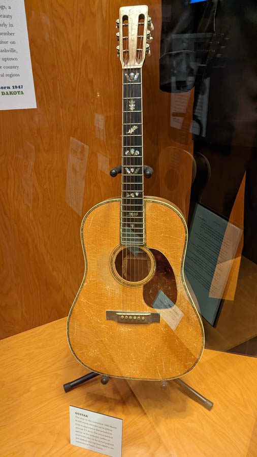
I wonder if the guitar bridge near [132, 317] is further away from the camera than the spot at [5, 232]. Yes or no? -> no
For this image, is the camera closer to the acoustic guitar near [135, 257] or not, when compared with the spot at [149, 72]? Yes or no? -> yes
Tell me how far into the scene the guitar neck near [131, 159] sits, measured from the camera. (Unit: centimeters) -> 124.1
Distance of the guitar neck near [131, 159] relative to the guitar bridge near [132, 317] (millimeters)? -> 431
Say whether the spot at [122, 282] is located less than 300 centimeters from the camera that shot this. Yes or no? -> yes
